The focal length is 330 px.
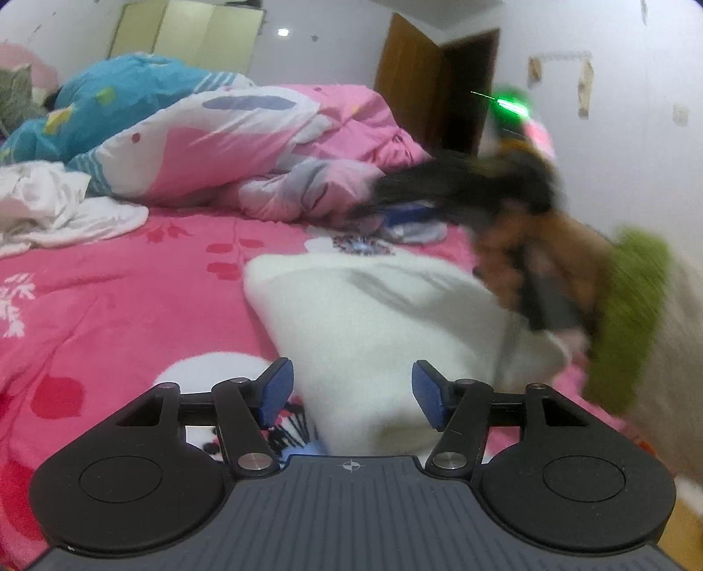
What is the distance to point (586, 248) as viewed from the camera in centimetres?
17.8

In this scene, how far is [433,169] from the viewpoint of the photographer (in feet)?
0.73

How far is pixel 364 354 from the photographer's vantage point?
200 mm

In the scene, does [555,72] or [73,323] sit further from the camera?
[555,72]

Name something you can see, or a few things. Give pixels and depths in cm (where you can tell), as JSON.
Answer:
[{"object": "folded white fleece garment", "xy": [378, 325]}, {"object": "brown door", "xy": [409, 84], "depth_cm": 224.7}, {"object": "pink bedspread", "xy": [110, 299], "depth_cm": 26.7}, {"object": "green cuff", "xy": [633, 316]}, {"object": "crumpled white garment", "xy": [53, 207]}]

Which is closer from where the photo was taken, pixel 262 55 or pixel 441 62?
pixel 262 55

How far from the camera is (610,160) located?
1146mm

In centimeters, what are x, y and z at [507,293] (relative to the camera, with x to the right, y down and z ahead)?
(11.1, 0.2, 22.1)

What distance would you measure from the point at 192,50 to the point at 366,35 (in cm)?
141.8

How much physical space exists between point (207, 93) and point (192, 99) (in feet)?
0.13

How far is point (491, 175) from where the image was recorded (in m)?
0.20

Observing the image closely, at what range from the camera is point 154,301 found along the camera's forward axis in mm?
289

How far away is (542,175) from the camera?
0.606 ft

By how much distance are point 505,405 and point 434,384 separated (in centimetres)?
2.6

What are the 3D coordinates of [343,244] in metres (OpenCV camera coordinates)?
(-0.020, -0.089, 0.638)

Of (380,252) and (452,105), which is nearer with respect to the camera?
(380,252)

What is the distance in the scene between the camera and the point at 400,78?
2.17m

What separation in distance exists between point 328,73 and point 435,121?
39.78 inches
